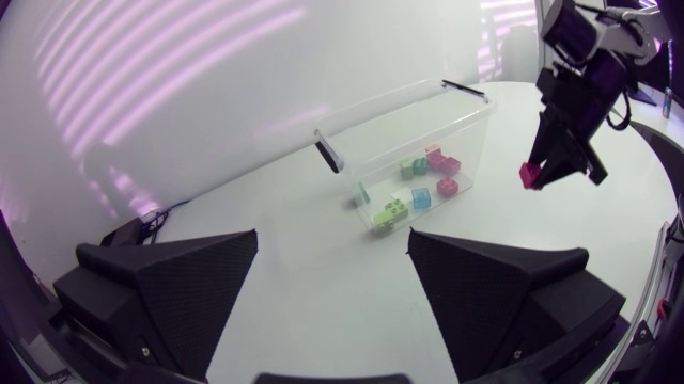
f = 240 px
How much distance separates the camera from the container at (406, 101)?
45.8cm.

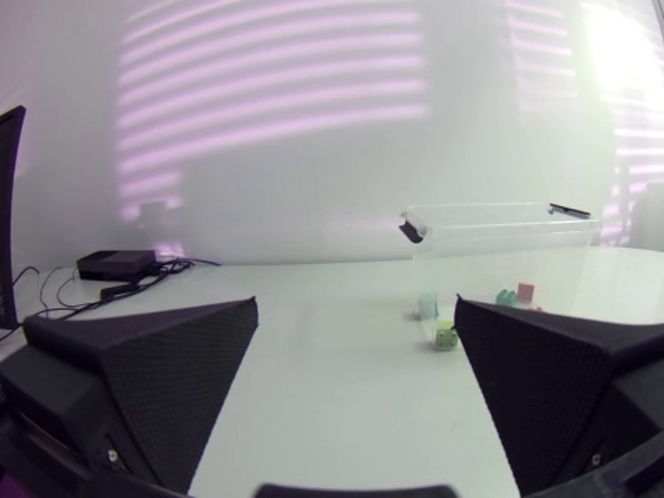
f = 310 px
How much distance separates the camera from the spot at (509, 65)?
66.5cm.

